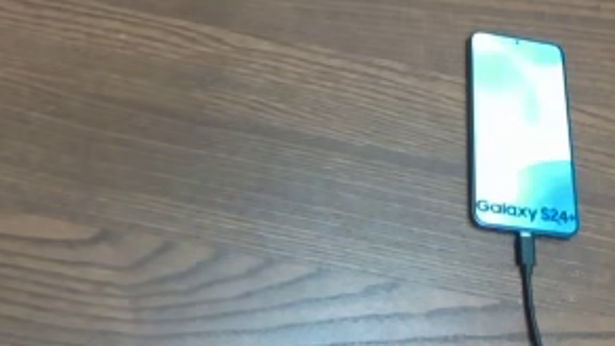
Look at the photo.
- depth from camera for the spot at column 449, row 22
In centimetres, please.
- Looks like 52.4 cm.
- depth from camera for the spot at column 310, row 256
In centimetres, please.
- Looks like 42.9 cm.
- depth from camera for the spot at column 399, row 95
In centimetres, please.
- Looks like 48.9 cm.
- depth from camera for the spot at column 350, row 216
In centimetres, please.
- Looks like 44.5 cm.
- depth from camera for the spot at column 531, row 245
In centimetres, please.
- Looks like 45.1 cm.
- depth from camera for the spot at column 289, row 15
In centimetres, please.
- Looks like 50.3 cm.
